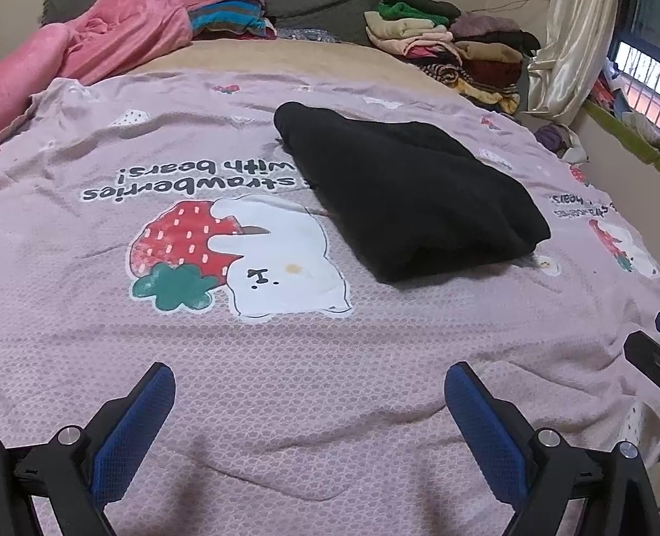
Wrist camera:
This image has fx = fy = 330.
Query: What is the depth value of the surface at (367, 46)? Use mm. Answer in a sentence.
Result: From the lens, the surface at (367, 46) is about 1730 mm away.
Query: Between the surface at (534, 42) and the surface at (32, 262), what's the distance? Use mm. Answer in a sentence.
Result: Taking depth into account, the surface at (534, 42) and the surface at (32, 262) are 2503 mm apart.
Query: Which of these two is further from the camera: the surface at (548, 194), the surface at (464, 266)? Answer in a sentence.
Result: Between the surface at (464, 266) and the surface at (548, 194), the one that lies farther from the camera is the surface at (548, 194).
